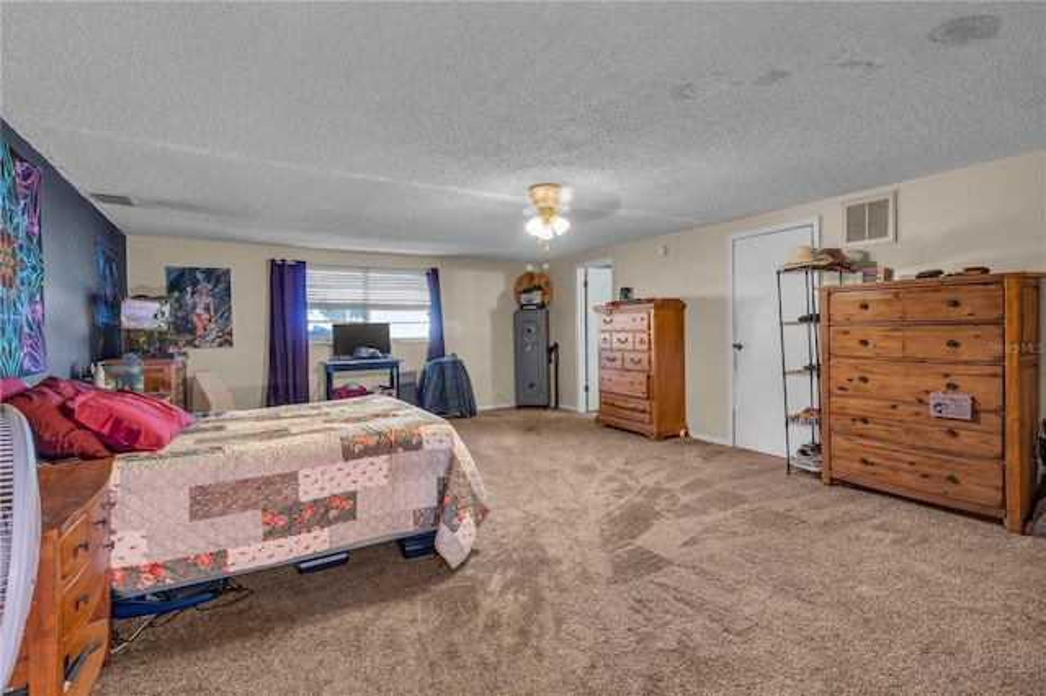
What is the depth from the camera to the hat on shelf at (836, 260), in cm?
378.1
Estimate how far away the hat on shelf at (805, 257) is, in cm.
377.7
